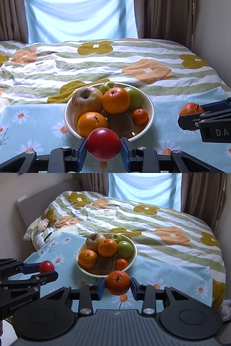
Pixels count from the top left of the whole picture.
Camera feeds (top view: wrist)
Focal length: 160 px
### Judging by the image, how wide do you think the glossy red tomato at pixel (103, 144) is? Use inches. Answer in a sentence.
The glossy red tomato at pixel (103, 144) is roughly 1.2in across.

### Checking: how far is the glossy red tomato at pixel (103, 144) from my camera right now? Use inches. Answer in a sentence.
The glossy red tomato at pixel (103, 144) is at a depth of 5.3in.

